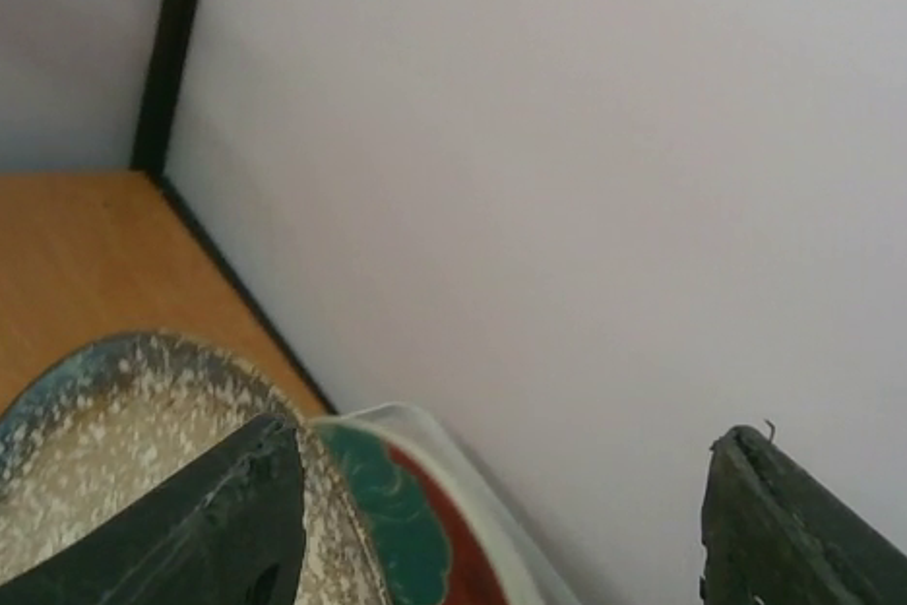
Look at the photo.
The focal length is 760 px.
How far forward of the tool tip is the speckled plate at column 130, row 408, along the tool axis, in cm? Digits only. 12.8
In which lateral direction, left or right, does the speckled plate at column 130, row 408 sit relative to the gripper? left
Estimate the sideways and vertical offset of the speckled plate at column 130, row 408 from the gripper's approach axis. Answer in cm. left 13.4, down 11.7
